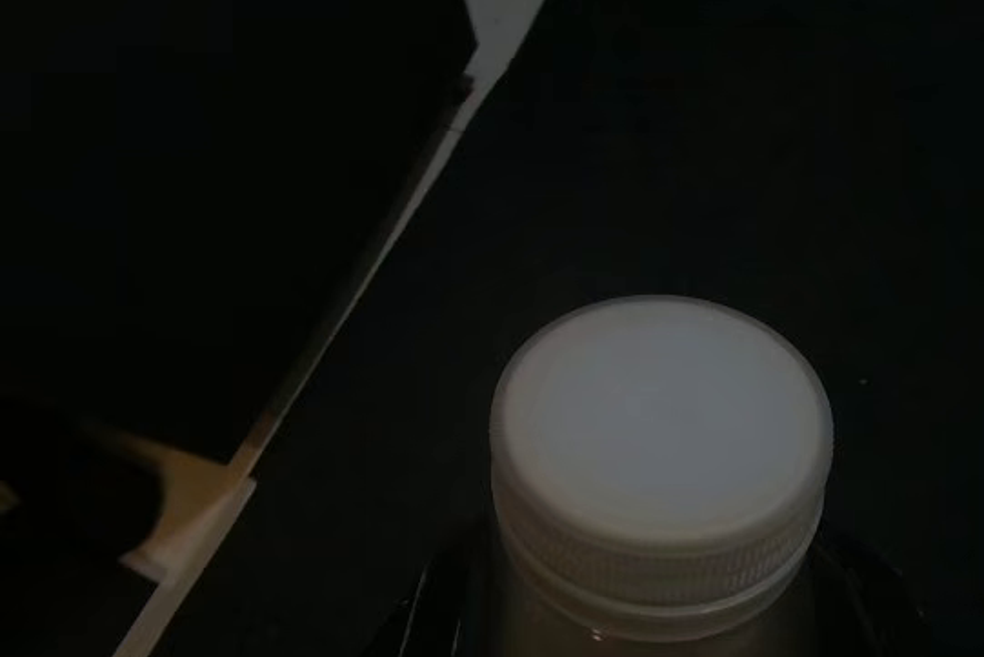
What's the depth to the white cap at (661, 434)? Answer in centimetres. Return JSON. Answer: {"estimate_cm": 7.2}
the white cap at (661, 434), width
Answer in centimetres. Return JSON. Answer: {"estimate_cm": 3.3}
